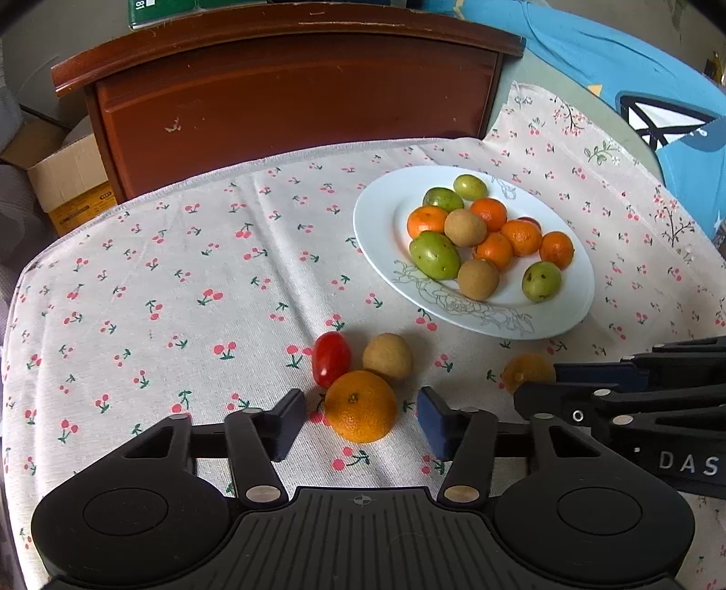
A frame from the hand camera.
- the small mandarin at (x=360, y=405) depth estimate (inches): 5.7
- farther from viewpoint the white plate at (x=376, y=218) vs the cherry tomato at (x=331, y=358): white plate
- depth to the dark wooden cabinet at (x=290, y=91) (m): 0.257
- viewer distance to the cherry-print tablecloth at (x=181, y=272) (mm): 219
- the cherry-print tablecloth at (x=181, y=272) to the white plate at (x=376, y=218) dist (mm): 152
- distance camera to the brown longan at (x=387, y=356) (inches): 6.6
